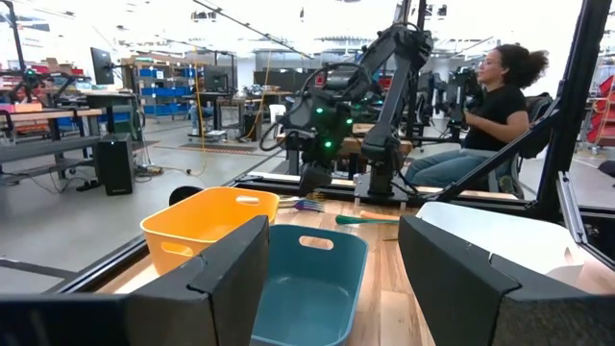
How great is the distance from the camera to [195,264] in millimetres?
68

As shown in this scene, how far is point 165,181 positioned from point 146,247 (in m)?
3.53

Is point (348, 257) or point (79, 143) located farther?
point (79, 143)

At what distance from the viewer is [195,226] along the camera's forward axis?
52.9 cm

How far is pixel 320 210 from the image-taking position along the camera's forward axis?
2.330 feet

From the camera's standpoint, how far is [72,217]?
2.66 metres

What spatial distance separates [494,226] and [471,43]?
191.78 inches

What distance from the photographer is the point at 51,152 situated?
3059 mm

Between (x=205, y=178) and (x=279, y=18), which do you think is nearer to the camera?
(x=205, y=178)

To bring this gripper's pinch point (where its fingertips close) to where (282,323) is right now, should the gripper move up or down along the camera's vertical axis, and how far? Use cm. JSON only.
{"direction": "down", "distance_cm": 15.2}

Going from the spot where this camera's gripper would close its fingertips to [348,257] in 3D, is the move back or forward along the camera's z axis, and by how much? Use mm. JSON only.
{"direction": "forward", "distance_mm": 300}

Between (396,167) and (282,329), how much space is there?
1.613 feet

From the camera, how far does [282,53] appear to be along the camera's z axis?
503.0cm

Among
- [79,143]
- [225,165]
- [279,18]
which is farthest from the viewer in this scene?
[279,18]

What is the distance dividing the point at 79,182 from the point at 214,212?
3.85 meters

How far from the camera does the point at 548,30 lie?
429.1cm

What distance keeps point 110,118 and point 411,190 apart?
13.549 ft

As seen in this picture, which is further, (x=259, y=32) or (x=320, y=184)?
(x=259, y=32)

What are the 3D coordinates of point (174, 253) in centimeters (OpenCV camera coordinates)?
(-17.3, 9.9, 39.7)

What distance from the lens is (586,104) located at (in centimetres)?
62.5

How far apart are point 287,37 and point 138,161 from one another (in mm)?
2884

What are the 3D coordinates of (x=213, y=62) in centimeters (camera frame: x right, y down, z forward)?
(-158.8, -186.8, 514.3)

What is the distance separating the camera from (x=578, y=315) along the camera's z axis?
0.04 m

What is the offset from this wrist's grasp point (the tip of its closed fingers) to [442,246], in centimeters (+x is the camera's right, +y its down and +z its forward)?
(2.4, -0.1, -2.9)

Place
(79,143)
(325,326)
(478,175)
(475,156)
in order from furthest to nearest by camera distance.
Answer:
(79,143) > (475,156) > (478,175) > (325,326)

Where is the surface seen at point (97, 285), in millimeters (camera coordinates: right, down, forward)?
(-279, 145, 406)

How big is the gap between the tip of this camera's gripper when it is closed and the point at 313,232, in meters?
0.32
